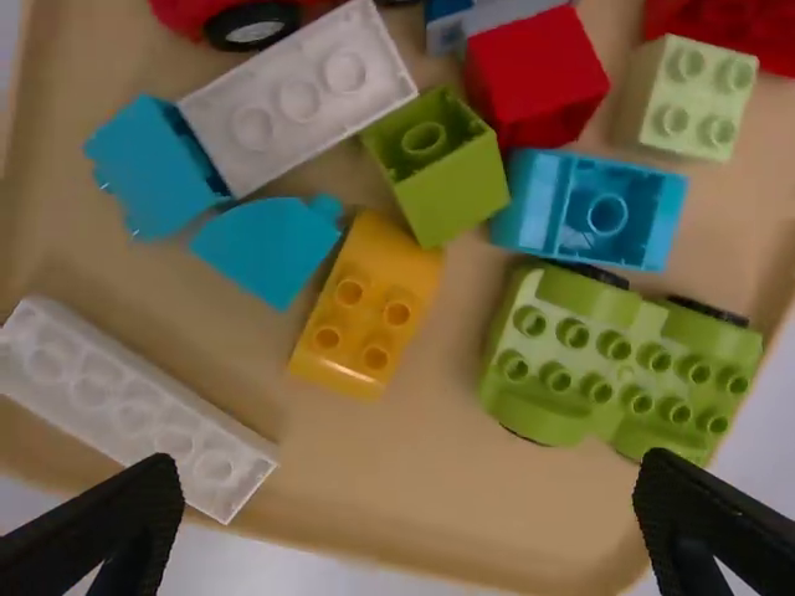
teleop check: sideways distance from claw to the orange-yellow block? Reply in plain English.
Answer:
That's 10 millimetres to the left.
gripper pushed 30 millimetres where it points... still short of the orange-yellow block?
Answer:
Yes
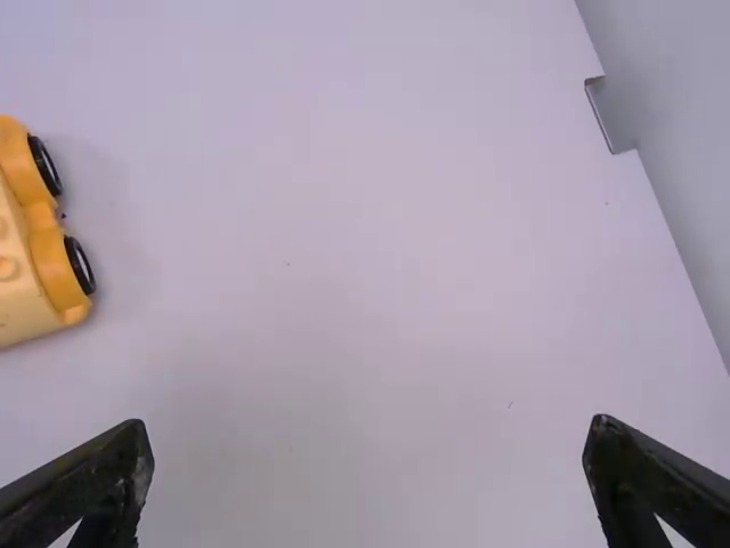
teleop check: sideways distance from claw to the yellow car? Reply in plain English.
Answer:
That's 127 millimetres to the left.
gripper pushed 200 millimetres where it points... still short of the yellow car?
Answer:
No
